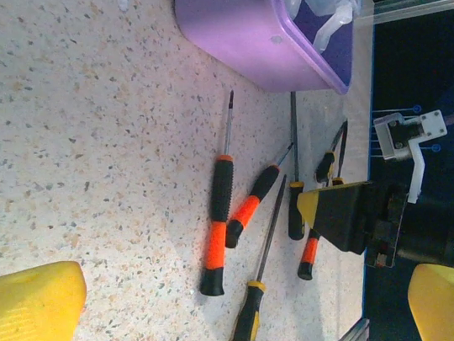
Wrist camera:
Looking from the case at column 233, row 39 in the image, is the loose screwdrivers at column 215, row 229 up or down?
down
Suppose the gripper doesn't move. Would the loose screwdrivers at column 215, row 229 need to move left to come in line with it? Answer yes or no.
no
